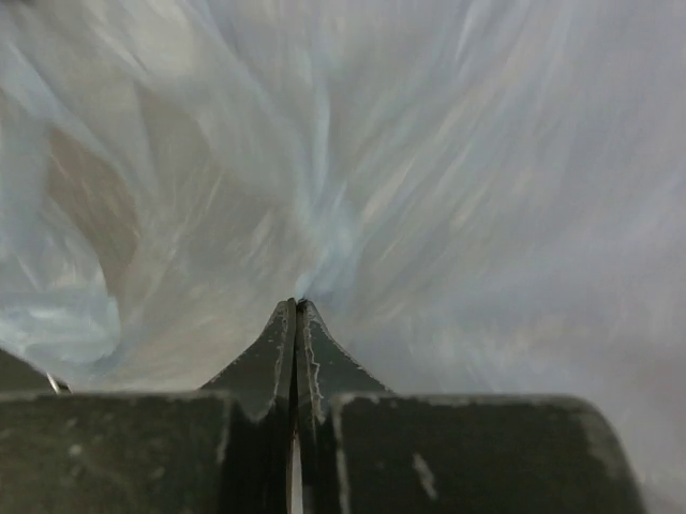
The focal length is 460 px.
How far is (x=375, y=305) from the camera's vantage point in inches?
12.30

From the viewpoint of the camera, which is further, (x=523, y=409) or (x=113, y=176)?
(x=113, y=176)

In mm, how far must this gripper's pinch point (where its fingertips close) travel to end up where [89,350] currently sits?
244

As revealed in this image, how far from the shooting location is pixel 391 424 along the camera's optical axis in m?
0.032

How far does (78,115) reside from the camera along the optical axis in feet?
1.183

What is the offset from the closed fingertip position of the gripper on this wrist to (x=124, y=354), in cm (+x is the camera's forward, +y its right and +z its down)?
(16.8, -14.0, 5.3)

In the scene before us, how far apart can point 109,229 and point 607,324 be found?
354mm

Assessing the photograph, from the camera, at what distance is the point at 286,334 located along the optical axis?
10.9 centimetres

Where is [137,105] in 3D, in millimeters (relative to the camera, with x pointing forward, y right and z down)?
(357, -165, -122)

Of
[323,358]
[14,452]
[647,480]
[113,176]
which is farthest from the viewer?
[113,176]

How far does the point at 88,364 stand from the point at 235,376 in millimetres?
288

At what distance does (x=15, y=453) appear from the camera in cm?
2.9

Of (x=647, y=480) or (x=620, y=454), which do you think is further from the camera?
(x=647, y=480)

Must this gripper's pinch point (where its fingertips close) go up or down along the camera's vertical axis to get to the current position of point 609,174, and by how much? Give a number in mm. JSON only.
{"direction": "up", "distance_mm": 71}

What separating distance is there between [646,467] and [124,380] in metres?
0.326

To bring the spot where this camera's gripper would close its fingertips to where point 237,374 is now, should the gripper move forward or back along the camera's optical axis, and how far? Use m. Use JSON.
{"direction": "back", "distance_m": 0.063}

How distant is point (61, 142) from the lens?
14.19 inches

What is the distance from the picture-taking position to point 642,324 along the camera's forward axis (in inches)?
11.80

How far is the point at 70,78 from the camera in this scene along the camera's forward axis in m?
0.361

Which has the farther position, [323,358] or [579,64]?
[579,64]

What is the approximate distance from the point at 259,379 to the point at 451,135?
27.2 centimetres

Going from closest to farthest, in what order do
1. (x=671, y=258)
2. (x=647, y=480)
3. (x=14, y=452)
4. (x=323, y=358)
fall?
(x=14, y=452) → (x=323, y=358) → (x=647, y=480) → (x=671, y=258)

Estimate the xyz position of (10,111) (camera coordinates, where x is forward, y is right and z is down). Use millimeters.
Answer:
(360, -277, -121)

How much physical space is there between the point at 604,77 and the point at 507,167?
8.8cm

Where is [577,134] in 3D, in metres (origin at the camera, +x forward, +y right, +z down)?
(0.315, 0.151, -0.080)

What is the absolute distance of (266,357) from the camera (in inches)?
3.69

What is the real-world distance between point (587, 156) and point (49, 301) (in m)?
0.391
